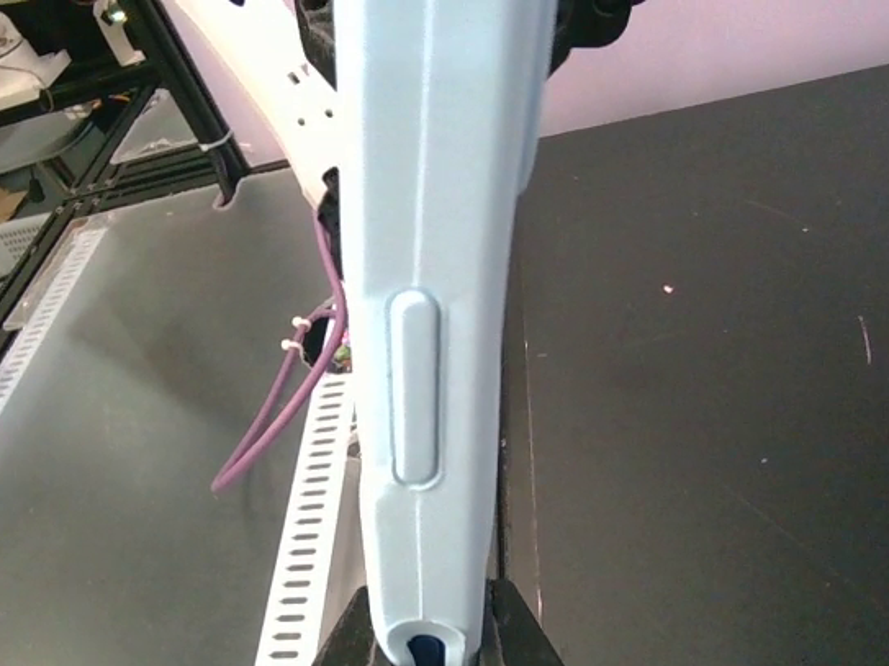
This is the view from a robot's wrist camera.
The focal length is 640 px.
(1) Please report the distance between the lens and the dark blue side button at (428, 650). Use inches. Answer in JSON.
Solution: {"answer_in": 2.9}
